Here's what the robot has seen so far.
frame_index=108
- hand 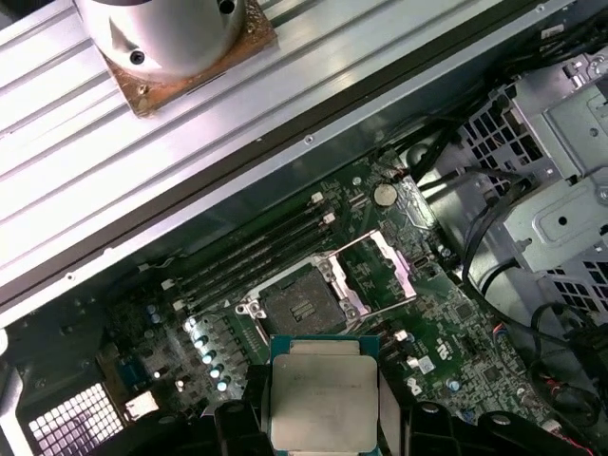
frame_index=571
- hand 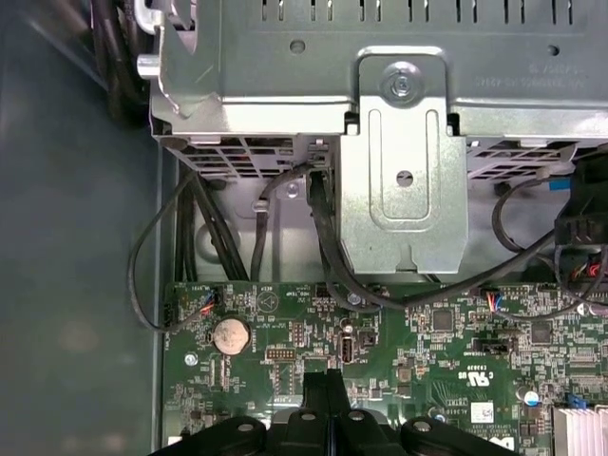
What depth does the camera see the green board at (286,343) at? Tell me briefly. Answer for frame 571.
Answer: 8.6 in or so.
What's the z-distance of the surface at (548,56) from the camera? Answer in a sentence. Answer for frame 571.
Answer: I'd say 5.7 in.
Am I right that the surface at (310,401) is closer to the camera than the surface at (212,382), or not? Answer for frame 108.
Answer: Yes
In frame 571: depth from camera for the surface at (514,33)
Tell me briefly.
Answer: Approximately 5.7 in.
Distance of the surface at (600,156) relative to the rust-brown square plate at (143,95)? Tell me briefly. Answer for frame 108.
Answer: Roughly 14.9 in in a straight line.
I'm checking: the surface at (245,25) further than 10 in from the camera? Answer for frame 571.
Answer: No
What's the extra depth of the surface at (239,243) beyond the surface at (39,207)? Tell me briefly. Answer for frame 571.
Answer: Just about 4.9 in.
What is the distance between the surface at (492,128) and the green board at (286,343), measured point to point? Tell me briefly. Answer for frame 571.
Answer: Roughly 6.0 in.
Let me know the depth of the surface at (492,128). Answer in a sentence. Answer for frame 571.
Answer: The depth is 5.7 in.
